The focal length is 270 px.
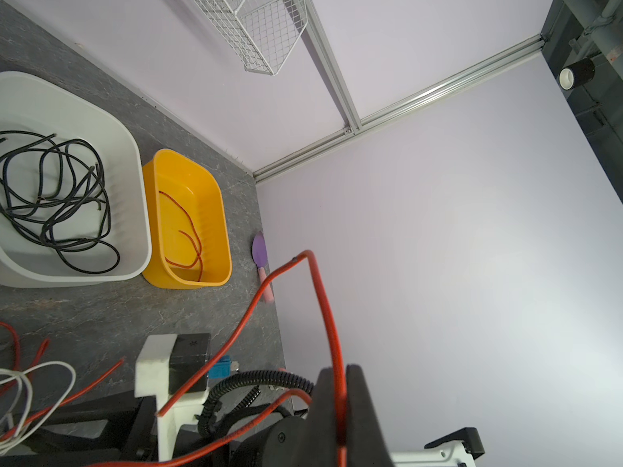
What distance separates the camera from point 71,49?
0.491 metres

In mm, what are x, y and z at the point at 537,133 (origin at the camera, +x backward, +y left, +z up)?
(-676, -614, 254)

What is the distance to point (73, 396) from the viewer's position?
0.344 metres

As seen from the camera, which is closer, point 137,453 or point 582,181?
point 137,453

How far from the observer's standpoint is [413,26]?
0.606 m

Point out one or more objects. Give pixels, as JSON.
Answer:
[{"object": "red cable", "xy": [326, 318]}]

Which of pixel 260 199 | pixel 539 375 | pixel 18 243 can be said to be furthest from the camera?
pixel 260 199

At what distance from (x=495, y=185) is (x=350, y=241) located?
16.87 inches

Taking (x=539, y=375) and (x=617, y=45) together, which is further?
(x=617, y=45)

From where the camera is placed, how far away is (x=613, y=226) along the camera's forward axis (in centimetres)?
58.0

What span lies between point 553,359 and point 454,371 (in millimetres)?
223

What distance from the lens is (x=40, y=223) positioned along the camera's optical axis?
0.371 metres

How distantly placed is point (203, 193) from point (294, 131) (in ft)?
1.183

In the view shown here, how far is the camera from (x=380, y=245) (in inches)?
31.24

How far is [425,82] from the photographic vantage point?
76.5 cm

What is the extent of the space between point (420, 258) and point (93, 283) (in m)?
0.694

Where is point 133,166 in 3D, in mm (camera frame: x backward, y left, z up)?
(-455, 281, 100)

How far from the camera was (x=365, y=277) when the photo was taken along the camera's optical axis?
31.27 inches
